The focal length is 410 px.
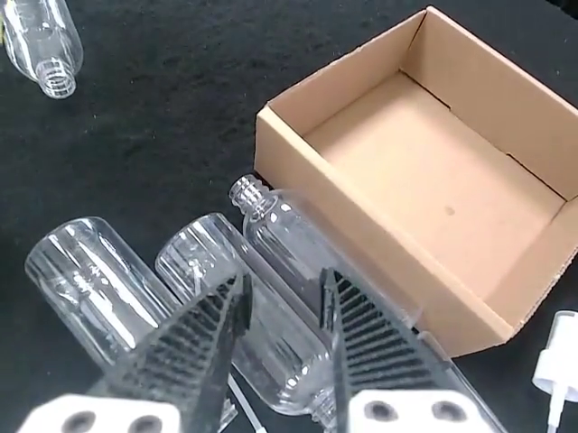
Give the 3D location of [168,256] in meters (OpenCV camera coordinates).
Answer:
(-0.058, 0.022, 0.206)

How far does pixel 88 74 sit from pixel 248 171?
0.133 metres

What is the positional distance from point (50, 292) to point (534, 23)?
0.411 m

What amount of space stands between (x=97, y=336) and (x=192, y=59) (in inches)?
7.90

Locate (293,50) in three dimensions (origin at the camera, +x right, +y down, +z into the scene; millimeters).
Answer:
(8, -122, 310)

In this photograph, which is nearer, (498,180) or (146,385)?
(146,385)

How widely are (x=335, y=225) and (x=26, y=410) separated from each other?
0.173 metres

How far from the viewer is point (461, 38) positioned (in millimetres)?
263

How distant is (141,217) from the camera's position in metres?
0.240

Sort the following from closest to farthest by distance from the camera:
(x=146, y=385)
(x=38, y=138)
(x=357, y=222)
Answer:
(x=146, y=385) < (x=357, y=222) < (x=38, y=138)

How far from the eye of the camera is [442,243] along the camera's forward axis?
0.249m

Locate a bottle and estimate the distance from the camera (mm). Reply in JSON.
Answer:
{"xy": [277, 235], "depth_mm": 214}

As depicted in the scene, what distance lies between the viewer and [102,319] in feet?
0.610

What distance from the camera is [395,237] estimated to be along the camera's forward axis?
0.176 m

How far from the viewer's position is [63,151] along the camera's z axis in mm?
255

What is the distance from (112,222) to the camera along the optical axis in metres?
0.237

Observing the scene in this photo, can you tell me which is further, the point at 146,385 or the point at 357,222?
the point at 357,222

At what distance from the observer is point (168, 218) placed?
0.241 m
